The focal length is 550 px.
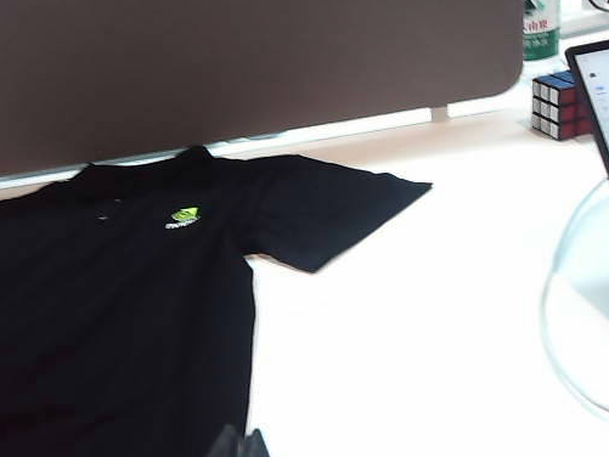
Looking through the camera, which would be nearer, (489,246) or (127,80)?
(489,246)

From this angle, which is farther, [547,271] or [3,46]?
[3,46]

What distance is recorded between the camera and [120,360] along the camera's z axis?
1.372 feet

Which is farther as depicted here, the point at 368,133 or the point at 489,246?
the point at 368,133

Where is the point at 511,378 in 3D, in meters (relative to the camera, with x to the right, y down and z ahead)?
(0.130, 0.094, 0.349)

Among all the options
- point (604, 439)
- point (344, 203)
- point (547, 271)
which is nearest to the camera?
point (604, 439)

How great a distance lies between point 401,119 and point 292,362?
0.468m

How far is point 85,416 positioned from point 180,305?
0.121 meters

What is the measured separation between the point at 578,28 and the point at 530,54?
24.3cm

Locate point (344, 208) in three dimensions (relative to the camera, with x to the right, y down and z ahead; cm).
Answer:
(4.2, -2.1, 58.0)

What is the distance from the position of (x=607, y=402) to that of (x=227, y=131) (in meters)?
0.570

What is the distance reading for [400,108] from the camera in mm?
737

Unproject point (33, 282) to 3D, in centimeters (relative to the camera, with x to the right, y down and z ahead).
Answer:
(-27.2, 5.4, 55.3)

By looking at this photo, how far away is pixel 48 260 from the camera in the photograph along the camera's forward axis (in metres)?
0.589

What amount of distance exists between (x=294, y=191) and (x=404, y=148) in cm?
15.9

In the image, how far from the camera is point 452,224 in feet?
1.706

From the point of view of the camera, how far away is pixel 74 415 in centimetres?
37.5

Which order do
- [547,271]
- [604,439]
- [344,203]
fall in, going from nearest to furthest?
[604,439] → [547,271] → [344,203]

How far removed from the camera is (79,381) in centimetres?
40.4

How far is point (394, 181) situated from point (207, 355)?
0.307 metres

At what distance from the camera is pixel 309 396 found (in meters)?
0.365

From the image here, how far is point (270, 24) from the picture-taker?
0.678m

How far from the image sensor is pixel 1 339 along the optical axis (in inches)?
18.49
